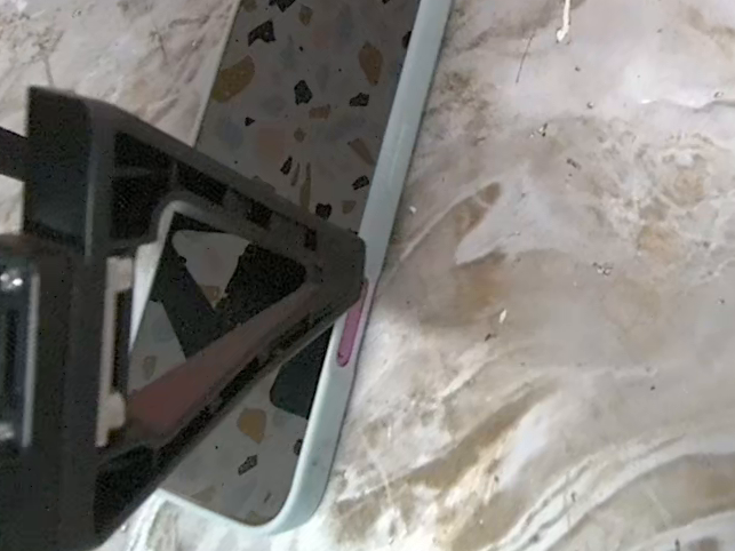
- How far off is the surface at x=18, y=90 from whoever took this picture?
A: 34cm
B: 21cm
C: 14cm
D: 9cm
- A: 34cm
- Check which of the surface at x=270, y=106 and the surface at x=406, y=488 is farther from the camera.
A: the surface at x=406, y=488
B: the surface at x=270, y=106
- B: the surface at x=270, y=106
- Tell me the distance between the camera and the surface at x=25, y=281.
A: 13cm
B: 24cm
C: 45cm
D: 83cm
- A: 13cm
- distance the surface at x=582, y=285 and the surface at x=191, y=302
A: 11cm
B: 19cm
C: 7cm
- A: 11cm
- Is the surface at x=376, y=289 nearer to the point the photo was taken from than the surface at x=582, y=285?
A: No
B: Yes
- A: No
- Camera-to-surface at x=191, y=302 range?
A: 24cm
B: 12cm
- A: 24cm
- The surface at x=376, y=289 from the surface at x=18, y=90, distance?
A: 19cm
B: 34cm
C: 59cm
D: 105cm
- A: 19cm
